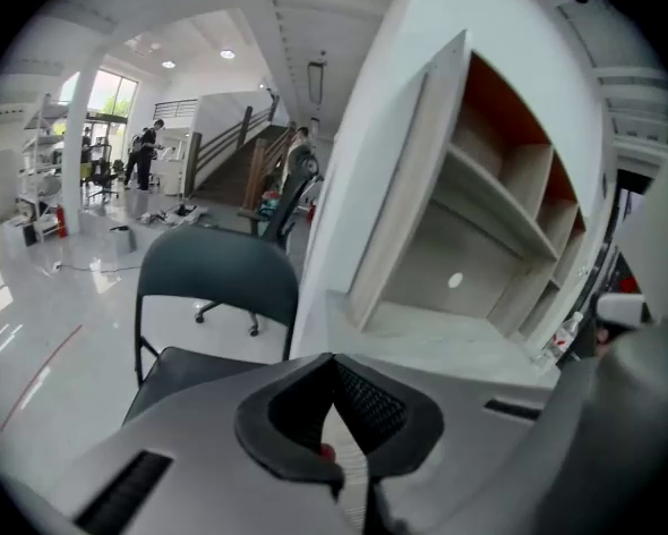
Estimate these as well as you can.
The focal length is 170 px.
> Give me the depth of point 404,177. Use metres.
Its depth is about 0.286 m.
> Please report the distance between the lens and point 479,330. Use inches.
Looks like 17.8 in.
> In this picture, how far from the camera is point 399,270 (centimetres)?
The camera is 42.0 cm from point 399,270.
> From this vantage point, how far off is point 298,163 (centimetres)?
About 80.7 cm.
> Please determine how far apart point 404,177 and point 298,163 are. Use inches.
Somewhere around 28.1 in.
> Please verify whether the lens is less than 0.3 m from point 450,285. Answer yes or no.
no
